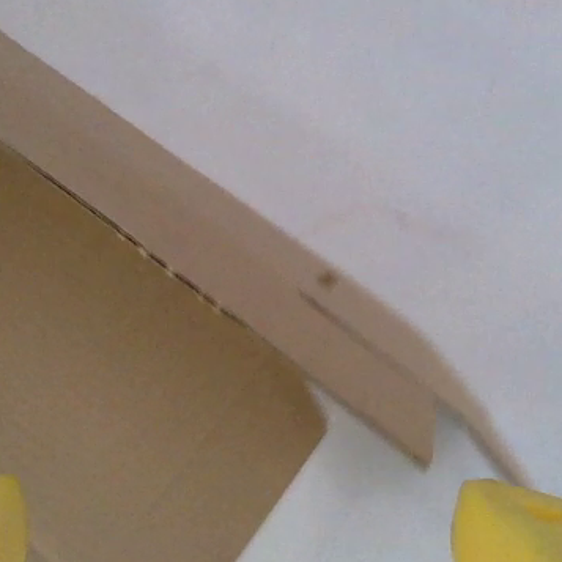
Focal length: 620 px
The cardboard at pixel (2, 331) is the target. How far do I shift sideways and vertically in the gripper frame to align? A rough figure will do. It's 0.13 meters left and 0.10 meters down in the gripper's frame.
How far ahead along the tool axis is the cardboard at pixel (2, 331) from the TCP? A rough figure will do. Roughly 0.21 meters ahead of the tips.
